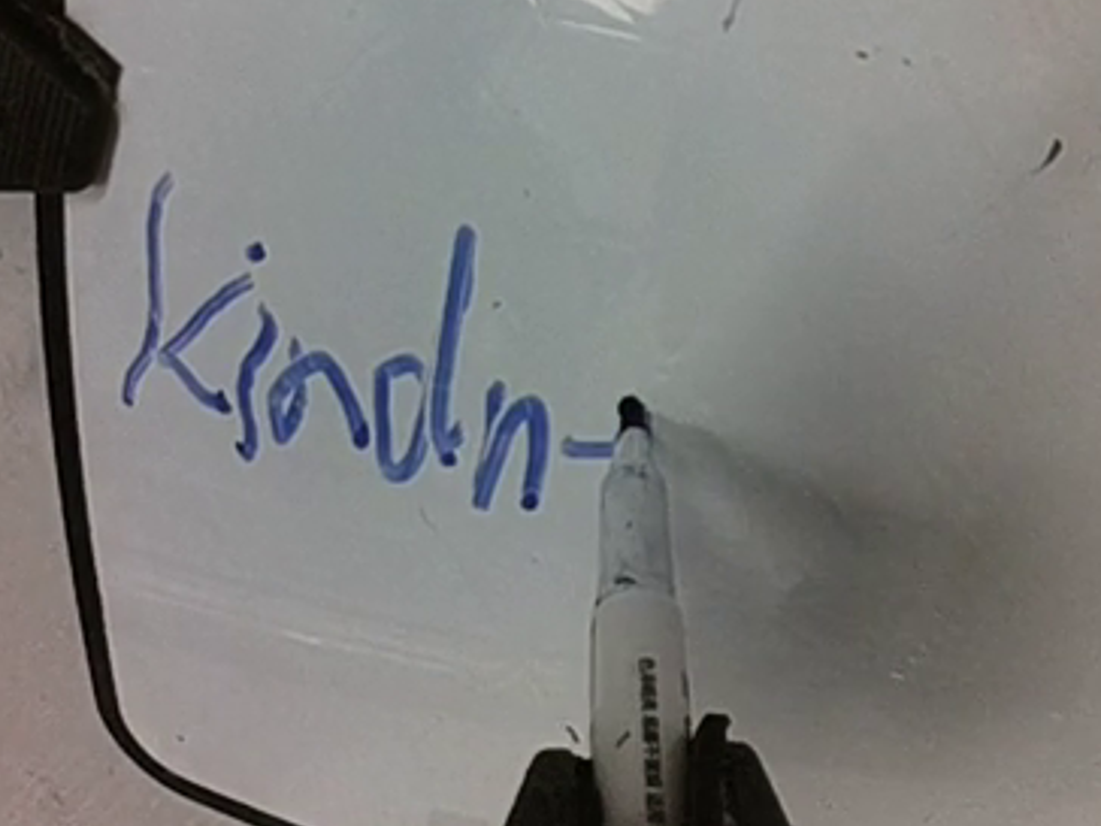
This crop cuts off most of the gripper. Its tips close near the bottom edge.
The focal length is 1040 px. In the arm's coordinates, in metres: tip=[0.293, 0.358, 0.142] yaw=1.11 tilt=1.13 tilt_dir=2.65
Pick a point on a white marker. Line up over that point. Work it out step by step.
White marker: at (636, 612)
Going straight down, the gripper lands at: (659, 796)
Error right in the image ≈ -0.003 m
Error up in the image ≈ 0.019 m
Image right, in the arm's axes = (cos(yaw), sin(yaw)) = (cos(1.11), sin(1.11)) = (0.445, 0.896)
Image up, in the arm's axes = (-sin(yaw), cos(yaw)) = (-0.896, 0.445)
Move = error right · image right + error up · image up = -0.003 · (0.445, 0.896) + 0.019 · (-0.896, 0.445) = (-0.018, 0.006) m
New position = tip + move = (0.293, 0.358) + (-0.018, 0.006) = (0.275, 0.364) m
Distance to move = √((-0.018)² + 0.006²) = 0.019 m
Already lined up (within 0.02 m)? 0.019 < 0.02, so yes
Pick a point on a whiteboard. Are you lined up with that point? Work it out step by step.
Whiteboard: at (1093, 234)
Going straight down, the gripper lands at: (659, 796)
Error right in the image ≈ 0.051 m
Error up in the image ≈ 0.058 m
Image right, in the arm's axes = (cos(yaw), sin(yaw)) = (cos(1.11), sin(1.11)) = (0.445, 0.896)
Image up, in the arm's axes = (-sin(yaw), cos(yaw)) = (-0.896, 0.445)
Move = error right · image right + error up · image up = 0.051 · (0.445, 0.896) + 0.058 · (-0.896, 0.445) = (-0.029, 0.072) m
New position = tip + move = (0.293, 0.358) + (-0.029, 0.072) = (0.264, 0.430) m
Distance to move = √((-0.029)² + 0.072²) = 0.078 m
Lined up (within 0.02 m)? 0.078 ≥ 0.02, so no
